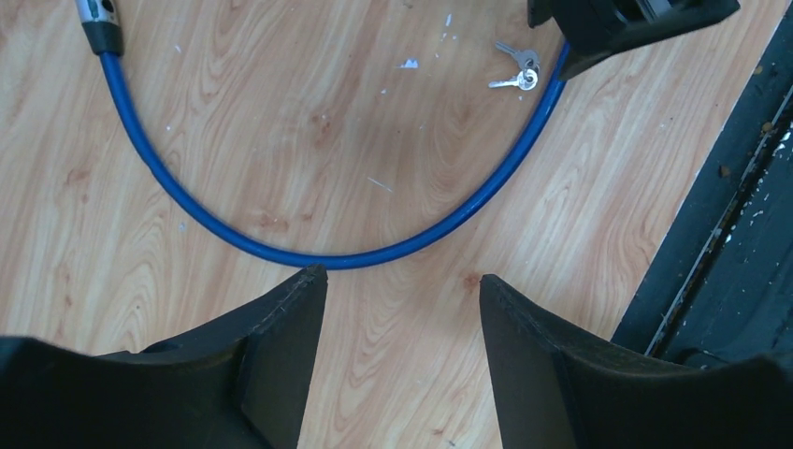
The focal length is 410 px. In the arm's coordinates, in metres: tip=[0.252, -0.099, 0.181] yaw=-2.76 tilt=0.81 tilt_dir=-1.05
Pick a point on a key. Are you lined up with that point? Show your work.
Key: at (526, 58)
Going straight down, the gripper lands at: (436, 237)
Offset right in the image ≈ 0.063 m
Offset up in the image ≈ 0.132 m
Image right, in the arm's axes = (cos(yaw), sin(yaw)) = (cos(-2.76), sin(-2.76)) = (-0.928, -0.372)
Image up, in the arm's axes = (-sin(yaw), cos(yaw)) = (0.372, -0.928)
Move = offset right × image right + offset up × image up = 0.063 × (-0.928, -0.372) + 0.132 × (0.372, -0.928) = (-0.009, -0.146) m
Goal = tip + move = (0.252, -0.099) + (-0.009, -0.146) = (0.243, -0.245) m
Length of the move = √((-0.009)² + (-0.146)²) = 0.146 m
Lined up (within 0.02 m)? 0.146 ≥ 0.02, so no
